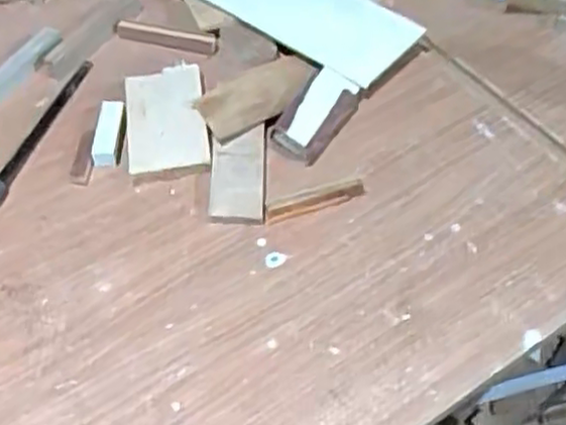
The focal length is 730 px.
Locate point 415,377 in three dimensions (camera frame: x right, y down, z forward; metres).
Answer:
(0.110, 0.137, 0.595)

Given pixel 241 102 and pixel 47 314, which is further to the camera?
pixel 241 102

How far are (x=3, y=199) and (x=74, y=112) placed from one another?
0.132 meters

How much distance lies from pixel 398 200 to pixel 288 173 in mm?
112

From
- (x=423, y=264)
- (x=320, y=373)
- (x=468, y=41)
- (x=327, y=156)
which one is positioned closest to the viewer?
(x=320, y=373)

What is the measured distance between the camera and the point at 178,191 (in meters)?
0.724

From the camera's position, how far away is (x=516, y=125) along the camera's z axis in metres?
0.792

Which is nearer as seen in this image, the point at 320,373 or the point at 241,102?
the point at 320,373

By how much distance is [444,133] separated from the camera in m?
0.775

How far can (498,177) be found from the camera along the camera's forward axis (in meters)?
0.738

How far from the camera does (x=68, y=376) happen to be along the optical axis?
59.7 cm

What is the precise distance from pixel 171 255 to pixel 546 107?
0.441 meters

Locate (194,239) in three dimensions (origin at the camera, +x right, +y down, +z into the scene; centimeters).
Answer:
(-8.4, 2.7, 69.1)

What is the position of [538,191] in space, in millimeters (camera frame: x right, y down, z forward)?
(254, -20, 729)

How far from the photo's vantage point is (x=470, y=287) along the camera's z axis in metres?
0.658

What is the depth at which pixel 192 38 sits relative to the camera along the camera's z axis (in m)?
0.872

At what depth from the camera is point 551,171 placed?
2.451 ft

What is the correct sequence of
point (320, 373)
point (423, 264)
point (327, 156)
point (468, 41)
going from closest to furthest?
point (320, 373), point (423, 264), point (327, 156), point (468, 41)

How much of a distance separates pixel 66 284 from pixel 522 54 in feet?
1.870

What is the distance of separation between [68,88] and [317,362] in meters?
0.433

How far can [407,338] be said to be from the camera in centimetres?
62.4

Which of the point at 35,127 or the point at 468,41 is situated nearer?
the point at 35,127

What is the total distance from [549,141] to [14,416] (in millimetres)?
592
